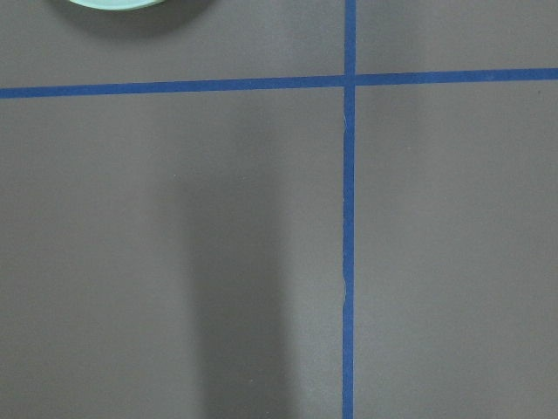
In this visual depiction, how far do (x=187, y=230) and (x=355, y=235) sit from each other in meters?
0.163

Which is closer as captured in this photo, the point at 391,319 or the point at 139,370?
the point at 391,319

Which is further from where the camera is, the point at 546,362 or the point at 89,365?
the point at 89,365

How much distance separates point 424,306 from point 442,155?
0.462 feet

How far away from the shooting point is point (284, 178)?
38.3cm

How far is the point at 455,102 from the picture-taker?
0.364 m

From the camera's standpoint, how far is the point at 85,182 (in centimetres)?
40.2

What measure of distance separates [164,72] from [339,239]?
23.3 centimetres

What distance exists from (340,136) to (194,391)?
0.288m

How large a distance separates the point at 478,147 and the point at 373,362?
8.72 inches

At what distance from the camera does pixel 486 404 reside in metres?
0.374

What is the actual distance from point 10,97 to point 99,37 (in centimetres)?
11.1

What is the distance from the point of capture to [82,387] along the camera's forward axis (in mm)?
413

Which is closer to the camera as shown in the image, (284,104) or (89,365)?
(284,104)

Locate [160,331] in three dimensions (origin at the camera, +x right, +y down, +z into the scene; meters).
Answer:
(-0.118, 0.123, 0.402)

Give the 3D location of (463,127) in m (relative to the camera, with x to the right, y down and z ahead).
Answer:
(0.167, -0.073, 0.364)

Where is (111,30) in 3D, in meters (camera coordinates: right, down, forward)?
(-0.164, -0.174, 0.393)

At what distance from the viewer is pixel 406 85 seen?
368 mm

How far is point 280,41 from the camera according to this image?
0.377m

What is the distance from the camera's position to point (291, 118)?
1.245 ft

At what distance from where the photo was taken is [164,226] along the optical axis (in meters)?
0.396
